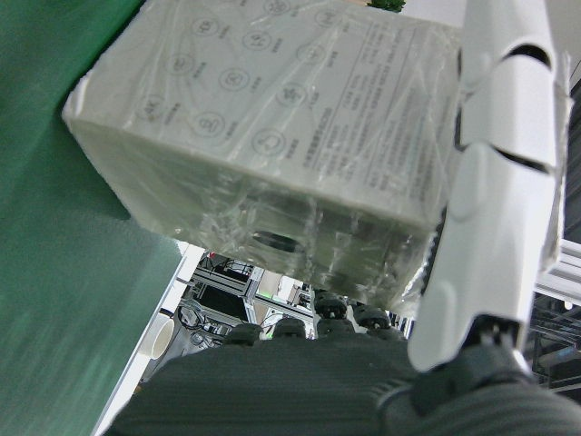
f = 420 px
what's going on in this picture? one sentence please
a robot hand with white and black segmented fingers is by a plastic-wrapped package with printed text and round icons, next to a green surface, with metal frames and other equipment in the background.
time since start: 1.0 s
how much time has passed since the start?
1.0 s has passed since the start.
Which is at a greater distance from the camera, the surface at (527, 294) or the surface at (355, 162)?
the surface at (355, 162)
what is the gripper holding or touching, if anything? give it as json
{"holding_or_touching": "a pale package with printed text and round icons"}
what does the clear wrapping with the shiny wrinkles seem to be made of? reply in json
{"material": "plastic"}
